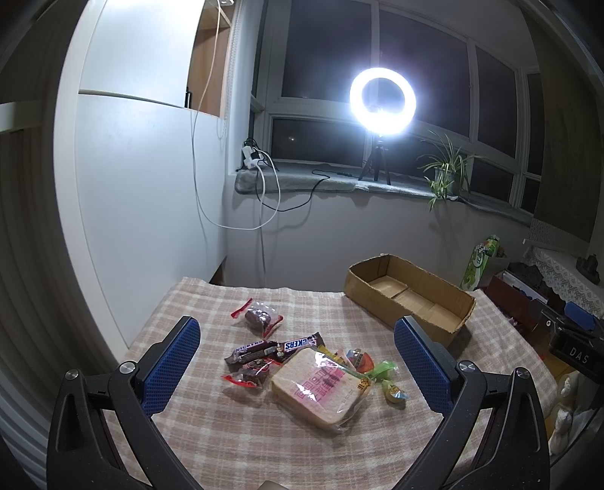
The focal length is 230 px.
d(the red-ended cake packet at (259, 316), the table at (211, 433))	20 cm.
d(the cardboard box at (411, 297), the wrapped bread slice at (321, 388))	34 cm.
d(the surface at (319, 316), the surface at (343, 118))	136 cm.
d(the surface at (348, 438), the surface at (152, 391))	25 cm.
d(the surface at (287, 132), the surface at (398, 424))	158 cm.
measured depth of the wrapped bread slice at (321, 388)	24 cm.
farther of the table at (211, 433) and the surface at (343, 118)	The surface at (343, 118).
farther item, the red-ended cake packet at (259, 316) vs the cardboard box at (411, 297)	The cardboard box.
